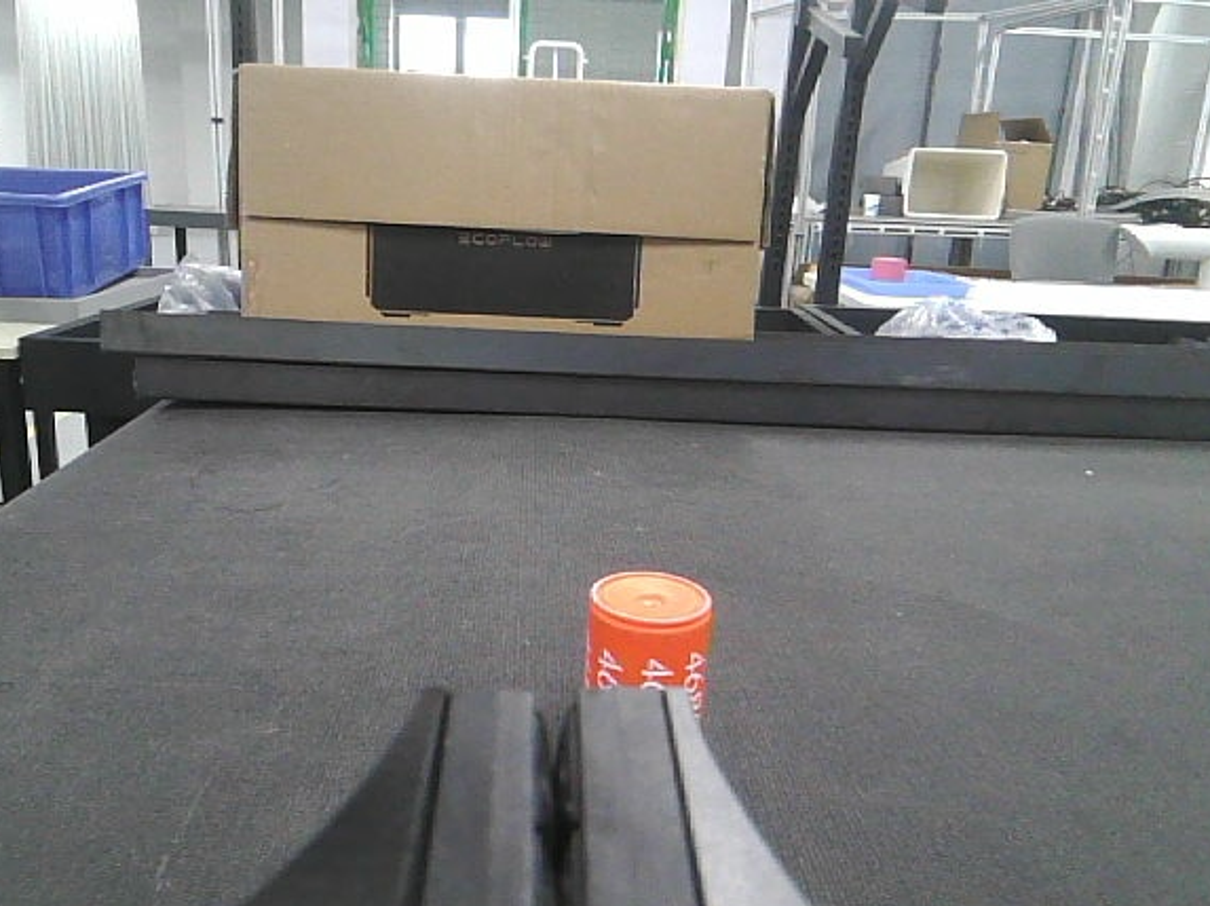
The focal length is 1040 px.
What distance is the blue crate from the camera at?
~50.9 inches

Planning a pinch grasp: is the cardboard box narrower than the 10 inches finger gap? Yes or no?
yes

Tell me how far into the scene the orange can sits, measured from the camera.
~14.4 inches

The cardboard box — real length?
~17.3 inches

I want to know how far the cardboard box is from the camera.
~34.2 inches

